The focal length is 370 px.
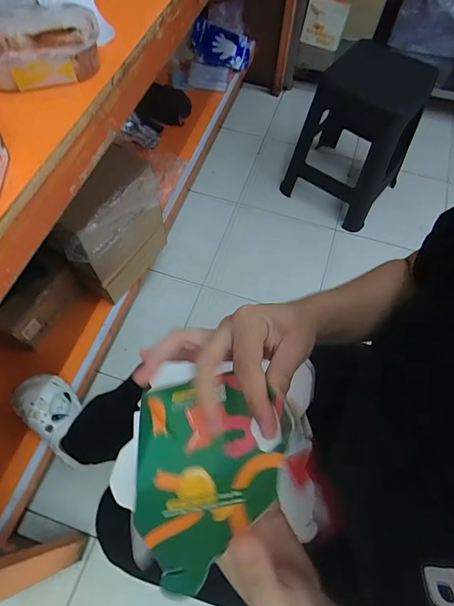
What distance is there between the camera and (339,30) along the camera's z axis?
158.8 centimetres

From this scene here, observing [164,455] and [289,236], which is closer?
[164,455]

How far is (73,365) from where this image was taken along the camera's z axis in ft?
3.500

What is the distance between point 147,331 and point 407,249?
1.024 meters

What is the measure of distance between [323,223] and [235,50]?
0.767 meters

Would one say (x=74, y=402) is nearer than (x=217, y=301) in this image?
Yes

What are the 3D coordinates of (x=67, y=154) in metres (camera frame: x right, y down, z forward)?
(-0.187, -0.173, 0.439)

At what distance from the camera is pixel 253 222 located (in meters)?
1.435

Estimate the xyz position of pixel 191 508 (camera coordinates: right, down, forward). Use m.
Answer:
(-0.021, 0.124, 0.225)

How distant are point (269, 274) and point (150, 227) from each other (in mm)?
602

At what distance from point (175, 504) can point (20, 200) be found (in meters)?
0.336

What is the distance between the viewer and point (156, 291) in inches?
51.28

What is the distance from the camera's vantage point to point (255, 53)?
157.5 cm

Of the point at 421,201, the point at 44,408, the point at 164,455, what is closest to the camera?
the point at 164,455

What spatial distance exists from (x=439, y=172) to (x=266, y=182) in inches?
27.12

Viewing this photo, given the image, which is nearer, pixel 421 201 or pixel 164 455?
pixel 164 455

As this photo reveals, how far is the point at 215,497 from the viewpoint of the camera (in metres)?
0.224

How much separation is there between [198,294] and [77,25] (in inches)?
36.65

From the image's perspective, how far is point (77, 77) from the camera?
45.7 cm

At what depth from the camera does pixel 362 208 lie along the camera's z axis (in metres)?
1.340

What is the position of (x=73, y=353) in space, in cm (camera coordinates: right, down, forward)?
(-43.6, 14.2, 106.3)

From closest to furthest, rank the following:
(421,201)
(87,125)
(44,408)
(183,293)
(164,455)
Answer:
(164,455), (87,125), (44,408), (183,293), (421,201)

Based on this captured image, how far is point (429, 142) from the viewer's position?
145.3 cm
